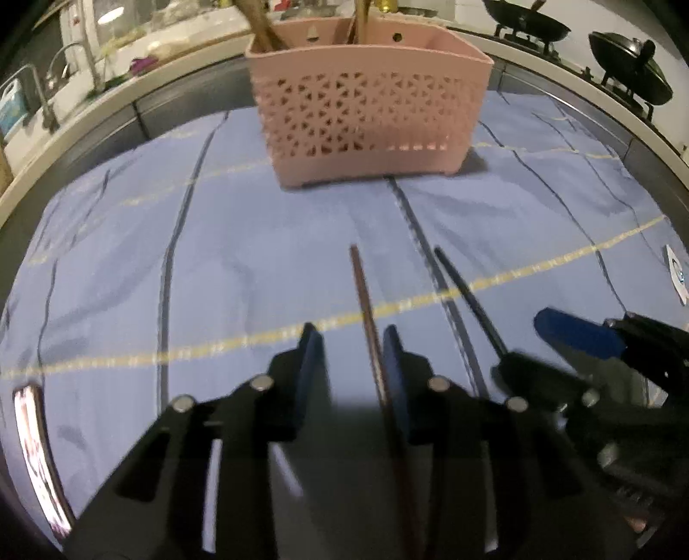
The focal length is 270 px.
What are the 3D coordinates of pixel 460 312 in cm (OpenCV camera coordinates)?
(6.2, 2.2, 13.7)

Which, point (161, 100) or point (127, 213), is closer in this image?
point (127, 213)

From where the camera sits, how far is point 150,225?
170 mm

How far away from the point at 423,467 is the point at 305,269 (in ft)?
0.401

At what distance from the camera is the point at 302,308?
5.40 inches

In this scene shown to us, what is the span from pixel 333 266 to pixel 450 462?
0.391ft

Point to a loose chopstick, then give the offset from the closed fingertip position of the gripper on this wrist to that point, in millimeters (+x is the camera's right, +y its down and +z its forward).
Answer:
(367, 310), offset (10, -15, 7)

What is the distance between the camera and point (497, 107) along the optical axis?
326 millimetres

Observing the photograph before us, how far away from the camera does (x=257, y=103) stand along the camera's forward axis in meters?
0.132

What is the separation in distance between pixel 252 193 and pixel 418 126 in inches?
5.18

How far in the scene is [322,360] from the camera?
12.3cm

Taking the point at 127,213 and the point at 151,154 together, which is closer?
the point at 127,213

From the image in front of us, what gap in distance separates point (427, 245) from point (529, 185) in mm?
144

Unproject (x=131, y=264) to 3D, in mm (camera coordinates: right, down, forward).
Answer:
(-162, -6, 148)

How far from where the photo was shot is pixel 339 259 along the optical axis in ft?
0.508

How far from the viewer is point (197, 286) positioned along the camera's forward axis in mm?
141

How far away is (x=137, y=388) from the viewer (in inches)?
4.10

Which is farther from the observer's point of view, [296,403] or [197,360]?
[197,360]
